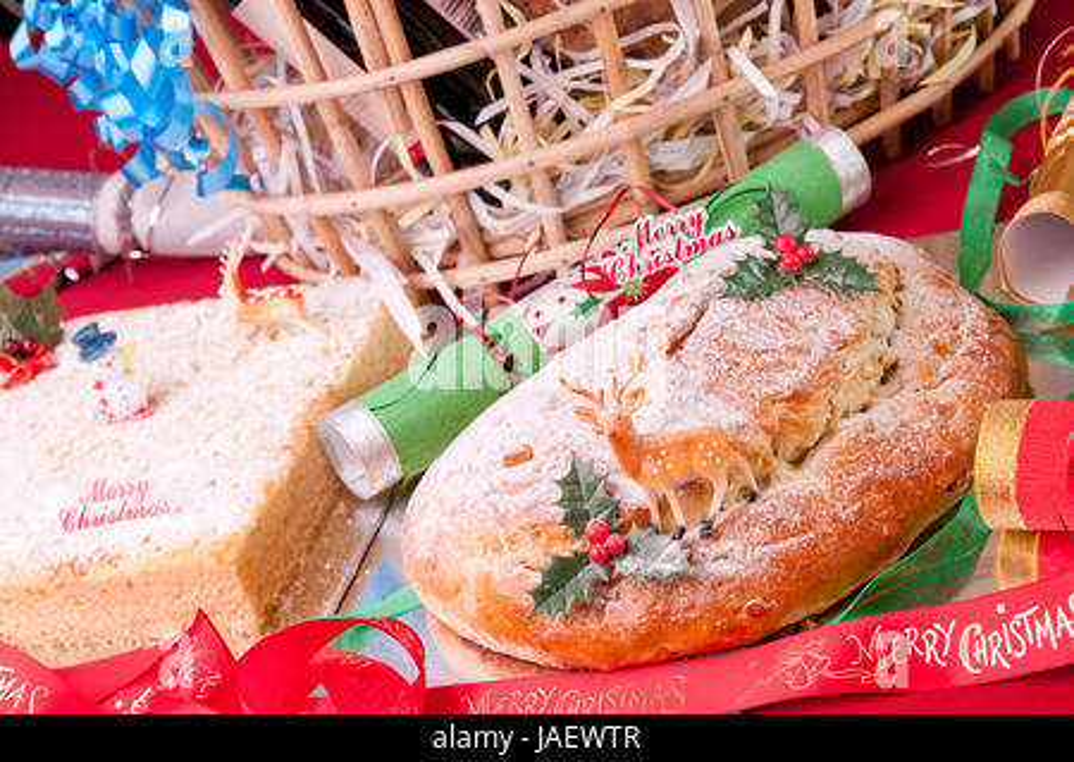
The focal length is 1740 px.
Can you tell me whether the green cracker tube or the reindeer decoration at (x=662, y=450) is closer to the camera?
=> The reindeer decoration.
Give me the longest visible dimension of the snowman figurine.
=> 4.0cm.
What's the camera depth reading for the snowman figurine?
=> 64.2cm.
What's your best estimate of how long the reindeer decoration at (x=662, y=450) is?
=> 5.7cm.
